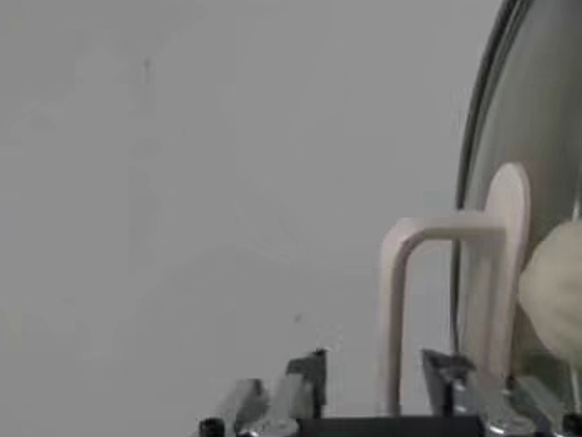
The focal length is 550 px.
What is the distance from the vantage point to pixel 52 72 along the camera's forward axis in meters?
0.51

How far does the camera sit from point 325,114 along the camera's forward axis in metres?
0.50

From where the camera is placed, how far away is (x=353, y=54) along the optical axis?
1.605 ft

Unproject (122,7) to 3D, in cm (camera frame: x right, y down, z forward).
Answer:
(-14.3, -18.1, 49.6)

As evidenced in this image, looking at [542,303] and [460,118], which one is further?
[460,118]

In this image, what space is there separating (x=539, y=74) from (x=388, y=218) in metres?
0.25

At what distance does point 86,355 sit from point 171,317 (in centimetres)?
8.8

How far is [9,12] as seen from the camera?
506 millimetres

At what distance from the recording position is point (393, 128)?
0.49 metres

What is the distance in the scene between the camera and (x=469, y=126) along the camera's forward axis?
30.3 centimetres

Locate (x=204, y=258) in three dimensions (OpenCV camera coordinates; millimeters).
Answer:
(-77, 37, 512)

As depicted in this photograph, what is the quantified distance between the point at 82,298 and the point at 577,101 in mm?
441

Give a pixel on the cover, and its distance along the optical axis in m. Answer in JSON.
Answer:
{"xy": [472, 174], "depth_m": 0.308}

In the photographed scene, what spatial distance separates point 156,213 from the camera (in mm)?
511

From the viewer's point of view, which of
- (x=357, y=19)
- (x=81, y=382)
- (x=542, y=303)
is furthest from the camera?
(x=81, y=382)

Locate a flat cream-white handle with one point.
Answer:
(509, 260)

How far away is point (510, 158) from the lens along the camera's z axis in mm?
294

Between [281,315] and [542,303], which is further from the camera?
[281,315]

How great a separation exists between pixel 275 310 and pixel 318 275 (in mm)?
52
